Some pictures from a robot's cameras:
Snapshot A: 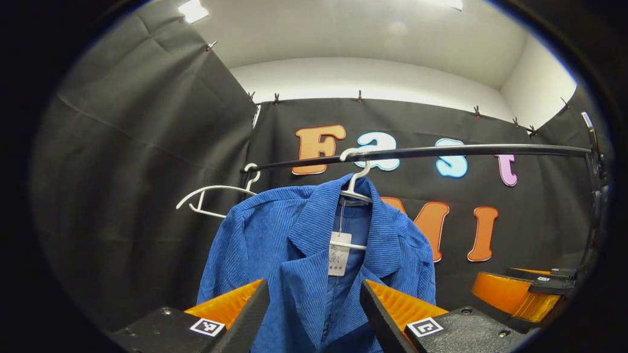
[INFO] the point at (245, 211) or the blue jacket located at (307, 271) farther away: the point at (245, 211)
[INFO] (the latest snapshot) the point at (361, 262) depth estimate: 29cm
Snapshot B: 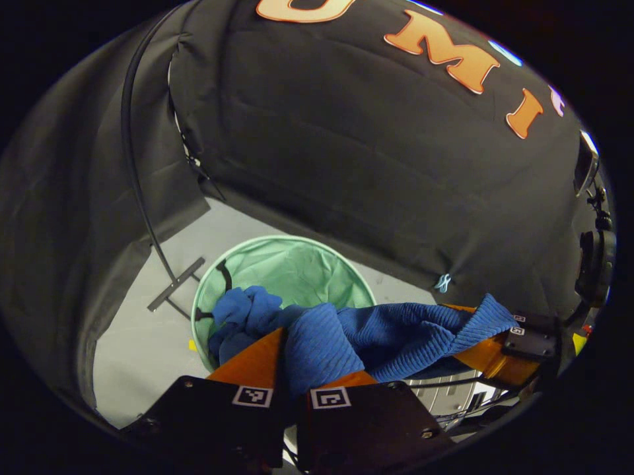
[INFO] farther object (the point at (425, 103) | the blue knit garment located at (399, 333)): the point at (425, 103)
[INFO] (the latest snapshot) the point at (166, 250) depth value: 65cm
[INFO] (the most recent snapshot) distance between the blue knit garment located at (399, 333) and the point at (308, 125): 66cm
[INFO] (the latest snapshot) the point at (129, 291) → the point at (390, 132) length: 107cm
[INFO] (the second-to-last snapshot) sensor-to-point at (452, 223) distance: 67cm
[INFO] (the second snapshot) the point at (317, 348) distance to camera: 10cm
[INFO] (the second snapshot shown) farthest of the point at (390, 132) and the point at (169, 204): the point at (169, 204)
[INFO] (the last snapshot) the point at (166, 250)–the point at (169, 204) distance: 20cm
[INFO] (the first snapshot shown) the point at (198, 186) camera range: 75cm
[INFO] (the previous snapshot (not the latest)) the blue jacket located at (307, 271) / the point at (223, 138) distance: 89cm
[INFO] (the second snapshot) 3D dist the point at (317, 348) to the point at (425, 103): 70cm
